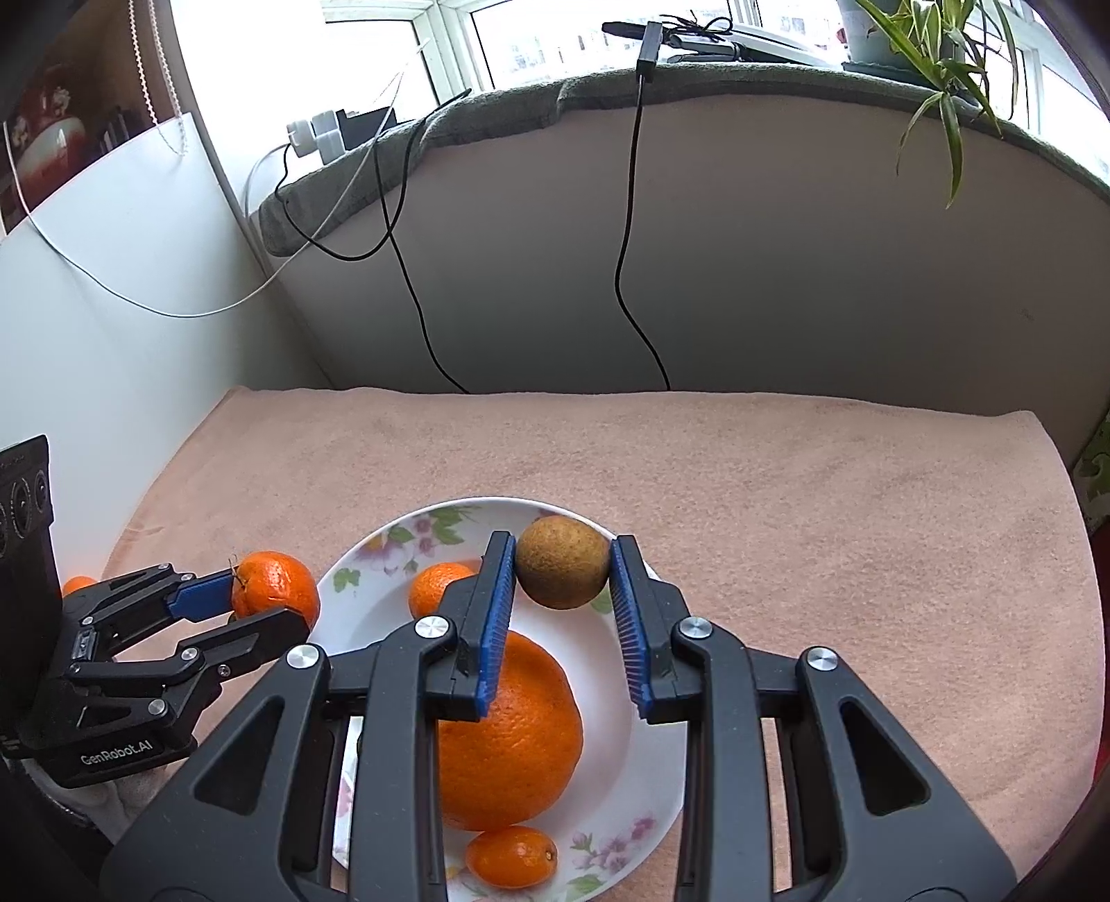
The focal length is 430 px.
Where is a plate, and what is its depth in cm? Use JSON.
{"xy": [639, 771], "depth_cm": 10.6}
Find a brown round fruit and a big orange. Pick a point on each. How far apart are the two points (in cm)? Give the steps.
Brown round fruit: pixel (564, 572), depth ~ 10.7 cm
Big orange: pixel (510, 735), depth ~ 9.5 cm
Difference in the image plane ~ 4.9 cm
Depth difference = 10.7 - 9.5 = 1.2 cm
Straight-line distance = sqrt(difference in the image plane**2 + depth difference**2) = sqrt(4.9**2 + 1.2**2) = 5.0 cm
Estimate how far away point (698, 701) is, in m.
0.062
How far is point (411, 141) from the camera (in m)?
0.292
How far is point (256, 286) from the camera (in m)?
0.462
